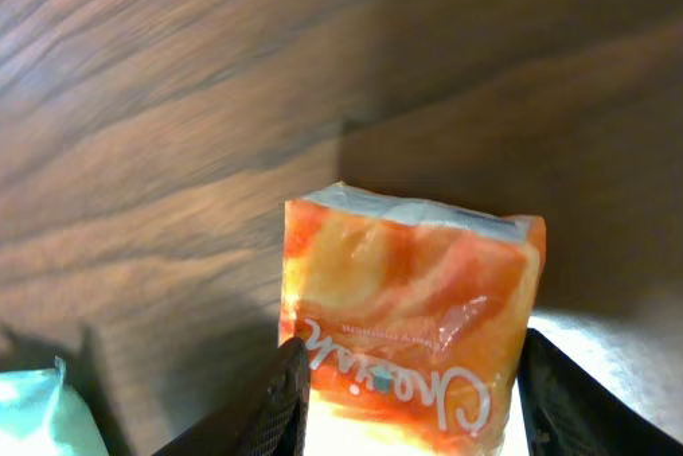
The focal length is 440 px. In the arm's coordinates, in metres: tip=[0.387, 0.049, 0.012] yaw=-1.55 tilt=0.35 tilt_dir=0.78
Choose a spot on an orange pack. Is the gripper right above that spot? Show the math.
Orange pack: at (412, 279)
Going straight down, the gripper lands at: (402, 371)
Error right in the picture ~ 0.002 m
Error up in the picture ~ 0.022 m
Picture right, in the arm's axes = (cos(yaw), sin(yaw)) = (cos(-1.55), sin(-1.55)) = (0.021, -1.000)
Picture up, in the arm's axes = (-sin(yaw), cos(yaw)) = (1.000, 0.021)
Move = error right * picture right + error up * picture up = 0.002 * (0.021, -1.000) + 0.022 * (1.000, 0.021) = (0.022, -0.002) m
Target = tip + move = (0.387, 0.049) + (0.022, -0.002) = (0.409, 0.047) m
Length of the move = sqrt(0.022**2 + (-0.002)**2) = 0.022 m
Lined up (within 0.02 m)? 0.022 >= 0.02, so no
